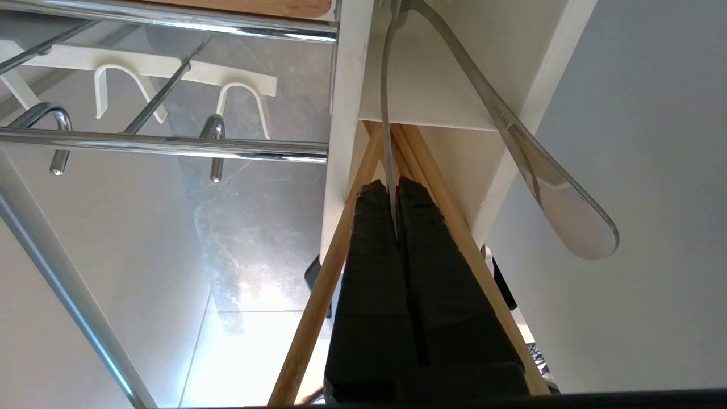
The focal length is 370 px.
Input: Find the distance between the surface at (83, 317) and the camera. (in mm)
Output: 414
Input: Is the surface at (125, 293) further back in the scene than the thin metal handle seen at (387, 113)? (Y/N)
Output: Y
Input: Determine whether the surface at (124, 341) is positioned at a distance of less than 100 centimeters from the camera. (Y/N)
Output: Y
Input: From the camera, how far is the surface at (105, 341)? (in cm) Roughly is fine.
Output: 46
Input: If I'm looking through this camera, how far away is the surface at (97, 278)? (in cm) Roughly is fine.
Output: 44
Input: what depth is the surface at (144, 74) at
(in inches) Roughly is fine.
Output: 9
